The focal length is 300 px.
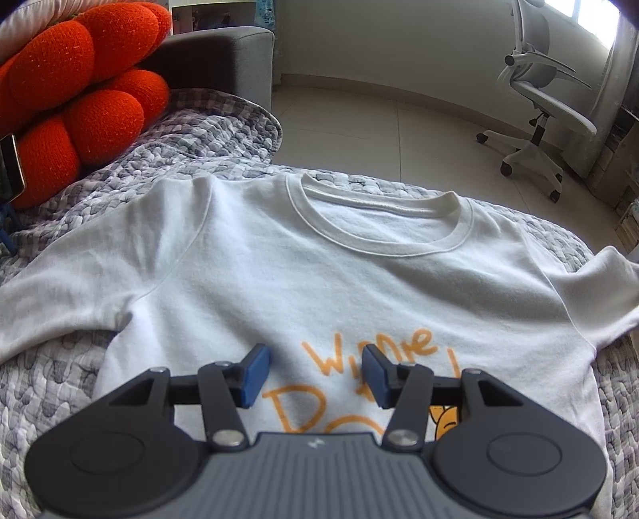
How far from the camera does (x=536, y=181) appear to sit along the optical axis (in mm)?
1210

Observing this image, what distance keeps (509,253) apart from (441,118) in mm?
1778

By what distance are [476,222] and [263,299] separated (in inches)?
7.56

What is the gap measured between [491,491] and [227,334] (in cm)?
15.3

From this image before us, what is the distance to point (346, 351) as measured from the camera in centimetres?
16.6

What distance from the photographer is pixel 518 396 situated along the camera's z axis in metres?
0.073

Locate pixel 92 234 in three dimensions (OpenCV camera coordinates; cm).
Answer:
(-19.0, -3.9, 20.0)

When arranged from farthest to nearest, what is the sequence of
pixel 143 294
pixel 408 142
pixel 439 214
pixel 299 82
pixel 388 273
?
pixel 299 82
pixel 408 142
pixel 439 214
pixel 388 273
pixel 143 294

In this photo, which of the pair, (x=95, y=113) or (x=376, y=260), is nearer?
(x=376, y=260)

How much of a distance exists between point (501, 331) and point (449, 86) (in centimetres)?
197.7

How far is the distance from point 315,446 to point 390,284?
0.489ft

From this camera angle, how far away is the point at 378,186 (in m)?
0.291

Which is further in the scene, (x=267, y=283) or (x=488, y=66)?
(x=488, y=66)

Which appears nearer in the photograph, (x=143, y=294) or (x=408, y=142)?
(x=143, y=294)

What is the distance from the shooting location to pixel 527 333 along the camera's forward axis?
17.5 centimetres

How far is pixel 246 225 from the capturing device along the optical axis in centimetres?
21.9

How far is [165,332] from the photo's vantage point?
0.162m

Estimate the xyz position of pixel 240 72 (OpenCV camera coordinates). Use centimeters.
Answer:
(-12.7, -35.5, 40.5)

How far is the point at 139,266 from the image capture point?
0.187 m

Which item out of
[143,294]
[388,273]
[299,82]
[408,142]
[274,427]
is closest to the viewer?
[274,427]

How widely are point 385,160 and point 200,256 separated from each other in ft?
3.635

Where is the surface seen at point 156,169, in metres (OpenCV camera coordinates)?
(-0.193, -0.136, 0.308)

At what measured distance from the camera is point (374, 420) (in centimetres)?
14.3
